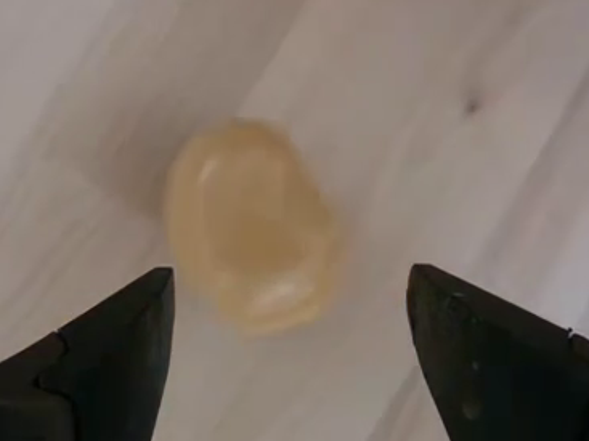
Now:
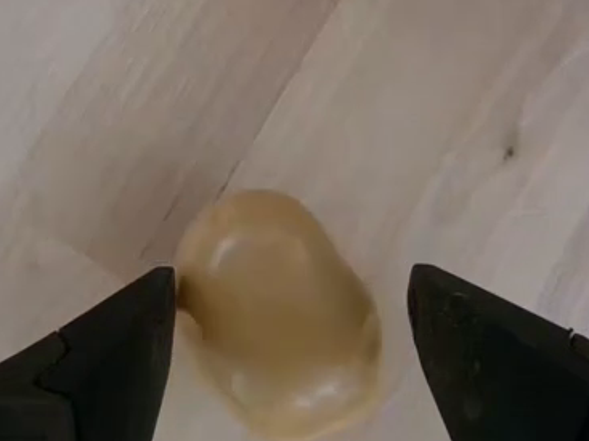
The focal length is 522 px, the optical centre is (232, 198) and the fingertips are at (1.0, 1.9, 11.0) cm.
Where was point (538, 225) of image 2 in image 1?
[494, 170]
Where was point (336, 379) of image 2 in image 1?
[295, 280]
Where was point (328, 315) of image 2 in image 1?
[294, 226]
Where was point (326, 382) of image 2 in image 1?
[287, 283]
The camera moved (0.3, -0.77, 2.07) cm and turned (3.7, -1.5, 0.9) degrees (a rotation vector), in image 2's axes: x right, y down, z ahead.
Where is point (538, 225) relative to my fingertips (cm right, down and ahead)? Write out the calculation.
Match in image 1: (494, 170)
Lens distortion: small
Corrected for the turn = (494, 170) rotated by (-3.7, 1.5, -0.9) degrees = (511, 199)
Shift in x = 511 − 538 = -27 px
Pixels from centre = 511 − 232 = 279 px
Depth = (focal length × move right − pixels from centre × move ahead) / shift = (522 × 0.3 − 279 × 2.07) / (-27) = (156.6 − 577.53) / (-27) = -420.93 / (-27) = 15.6 cm
Right of the camera = (x − centre x) × depth / focal length = (538 − 232) × 15.6 / 522 = 9.1 cm
Down from the camera = (y − centre y) × depth / focal length = (225 − 198) × 15.6 / 522 = 0.8 cm
Offset = (right, down, depth) − fingertips = (9.1, 0.8, 15.6) − (1.0, 1.9, 11.0) = (8.1, -1.1, 4.6) cm
Between the fingers? no
